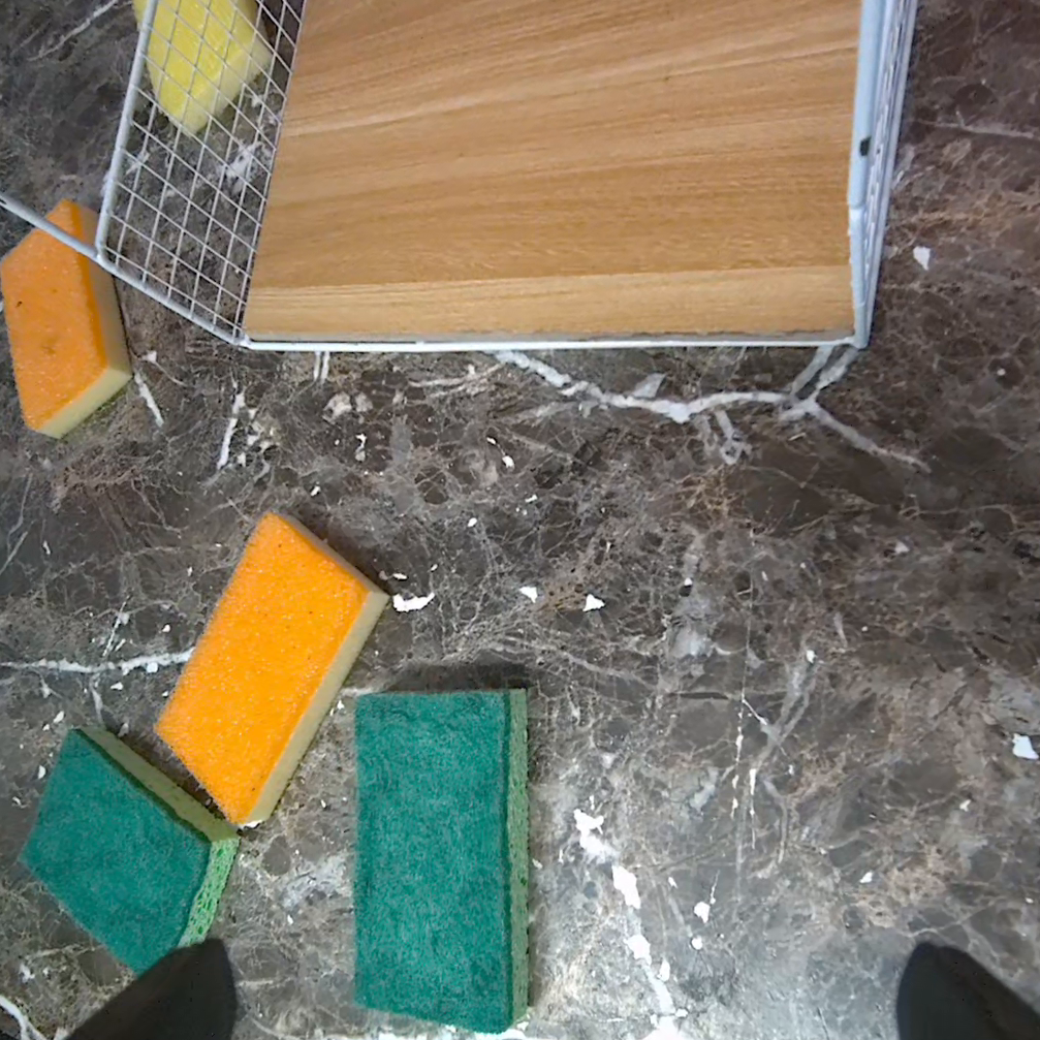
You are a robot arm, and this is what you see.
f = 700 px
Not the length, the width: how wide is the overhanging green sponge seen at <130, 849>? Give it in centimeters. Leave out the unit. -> 8.0
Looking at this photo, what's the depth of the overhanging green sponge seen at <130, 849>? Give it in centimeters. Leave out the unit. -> 33.4
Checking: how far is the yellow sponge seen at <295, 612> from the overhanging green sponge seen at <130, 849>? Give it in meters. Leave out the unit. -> 0.140
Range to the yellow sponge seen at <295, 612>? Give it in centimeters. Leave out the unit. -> 31.2
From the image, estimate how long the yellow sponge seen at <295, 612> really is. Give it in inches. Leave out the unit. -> 4.6
